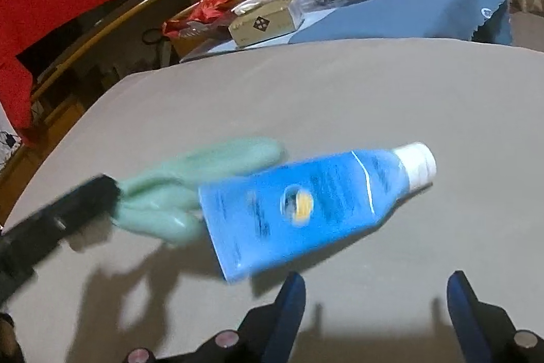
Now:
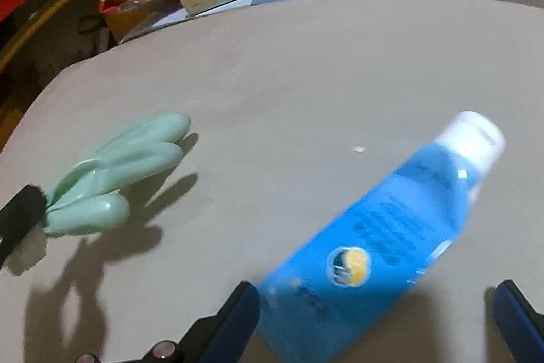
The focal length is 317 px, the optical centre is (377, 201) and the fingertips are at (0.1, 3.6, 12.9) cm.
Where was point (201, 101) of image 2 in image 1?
[242, 124]
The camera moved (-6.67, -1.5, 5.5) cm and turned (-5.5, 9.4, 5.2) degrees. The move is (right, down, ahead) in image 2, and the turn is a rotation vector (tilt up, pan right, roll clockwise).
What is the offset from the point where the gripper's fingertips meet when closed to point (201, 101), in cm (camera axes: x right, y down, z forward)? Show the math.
Same point in image 1: (242, 124)
Lens distortion: too large to triangulate
Estimated depth ≈ 21.3 cm
Right of the camera ≈ -13.9 cm
Down from the camera ≈ -7.9 cm
Offset = (right, down, depth) - fingertips = (-13.9, -7.9, 21.3) - (0.1, 3.6, 12.9) = (-14.0, -11.5, 8.4) cm
Between the fingers? no
